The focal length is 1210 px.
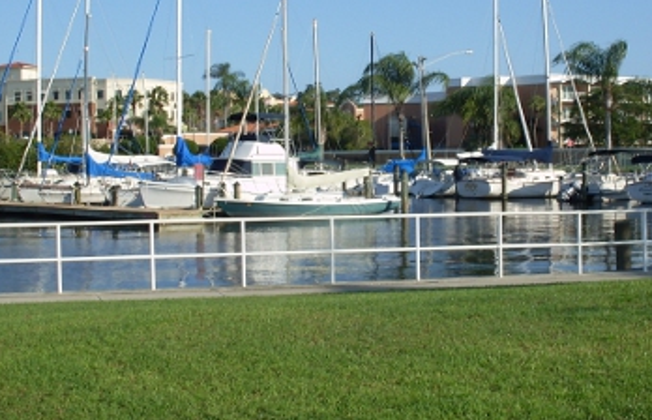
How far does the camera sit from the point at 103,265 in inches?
1413

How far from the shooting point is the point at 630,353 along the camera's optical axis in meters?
10.6

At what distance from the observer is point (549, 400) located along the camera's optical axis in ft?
29.6

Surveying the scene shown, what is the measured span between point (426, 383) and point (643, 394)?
174 centimetres

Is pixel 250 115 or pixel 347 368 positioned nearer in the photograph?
pixel 347 368

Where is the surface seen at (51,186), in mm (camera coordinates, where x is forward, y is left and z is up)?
(67173, 15071, 1302)

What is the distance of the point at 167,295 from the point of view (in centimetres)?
1858

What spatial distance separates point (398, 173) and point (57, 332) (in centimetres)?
6454

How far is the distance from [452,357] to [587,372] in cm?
140

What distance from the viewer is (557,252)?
3807cm

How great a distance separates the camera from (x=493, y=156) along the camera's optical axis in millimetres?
78987

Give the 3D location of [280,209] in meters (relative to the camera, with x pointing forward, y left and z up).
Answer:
(52.25, 1.97, 0.04)

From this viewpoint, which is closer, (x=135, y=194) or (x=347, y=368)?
(x=347, y=368)

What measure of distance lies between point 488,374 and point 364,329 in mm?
2880

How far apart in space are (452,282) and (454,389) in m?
10.7

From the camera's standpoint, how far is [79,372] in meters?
10.7

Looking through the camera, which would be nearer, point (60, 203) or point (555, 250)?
point (555, 250)

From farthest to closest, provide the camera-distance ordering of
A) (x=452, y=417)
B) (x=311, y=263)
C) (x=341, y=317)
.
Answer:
1. (x=311, y=263)
2. (x=341, y=317)
3. (x=452, y=417)

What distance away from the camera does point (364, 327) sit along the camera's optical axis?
12.9 m

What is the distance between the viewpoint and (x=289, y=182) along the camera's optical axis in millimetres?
57357

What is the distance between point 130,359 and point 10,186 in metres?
60.7

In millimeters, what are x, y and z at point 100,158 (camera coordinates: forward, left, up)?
(68128, 12606, 2893)

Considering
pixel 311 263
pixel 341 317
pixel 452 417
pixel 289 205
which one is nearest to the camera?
pixel 452 417
